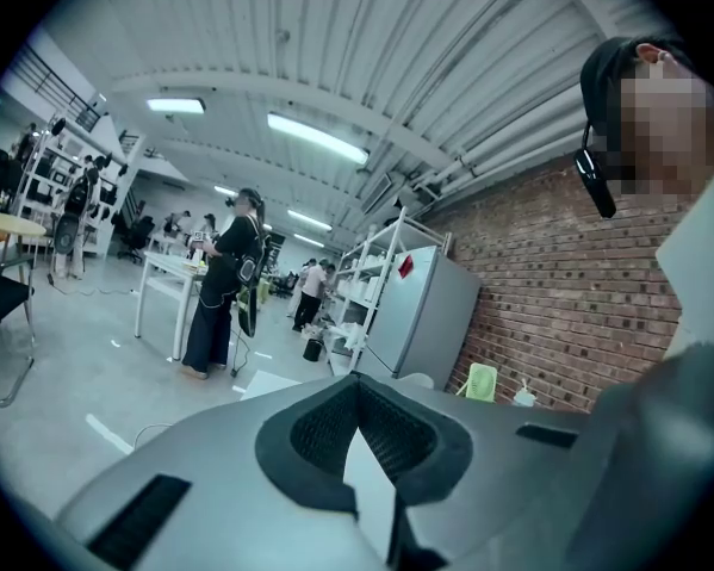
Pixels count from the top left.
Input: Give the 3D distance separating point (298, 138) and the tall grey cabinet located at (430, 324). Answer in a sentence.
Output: The distance of point (298, 138) from the tall grey cabinet located at (430, 324) is about 2.93 m.
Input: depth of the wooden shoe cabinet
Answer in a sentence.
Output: I'd need a view that shows the wooden shoe cabinet, and this one doesn't.
